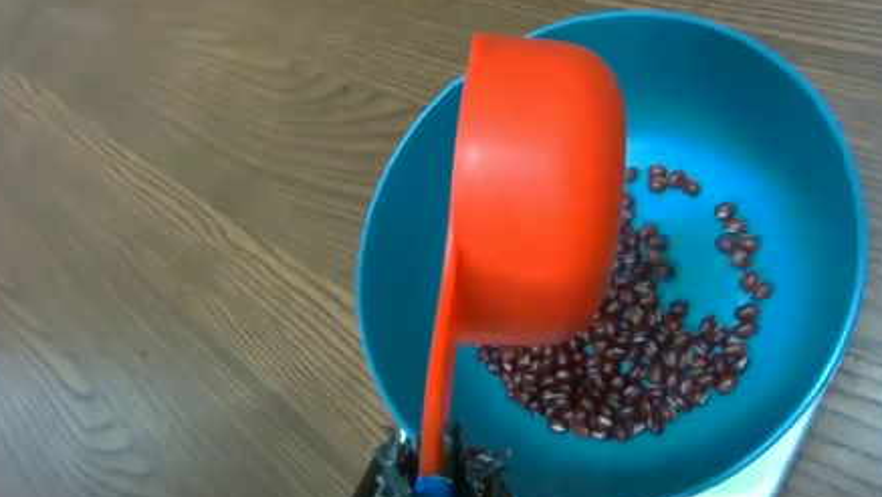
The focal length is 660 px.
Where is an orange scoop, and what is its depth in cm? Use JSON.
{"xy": [539, 182], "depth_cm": 11.2}
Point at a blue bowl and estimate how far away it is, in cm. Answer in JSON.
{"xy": [812, 162], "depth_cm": 19.9}
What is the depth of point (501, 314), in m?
0.119
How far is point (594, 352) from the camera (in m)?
0.252
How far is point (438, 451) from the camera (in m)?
0.086
